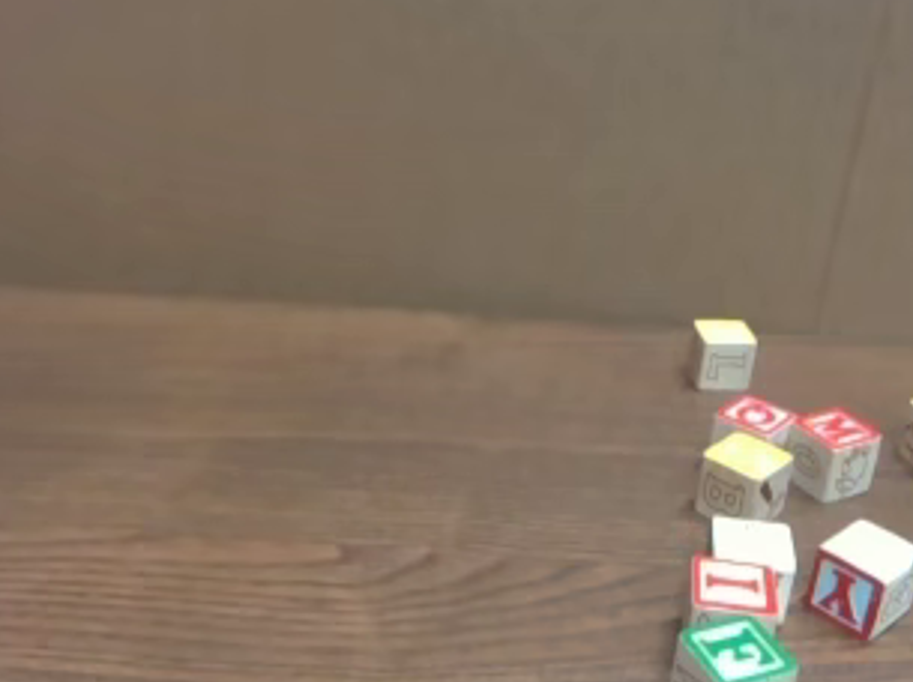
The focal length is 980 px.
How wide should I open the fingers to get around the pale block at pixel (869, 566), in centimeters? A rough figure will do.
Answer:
4 cm.
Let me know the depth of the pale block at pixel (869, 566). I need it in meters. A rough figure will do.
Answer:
0.36 m.
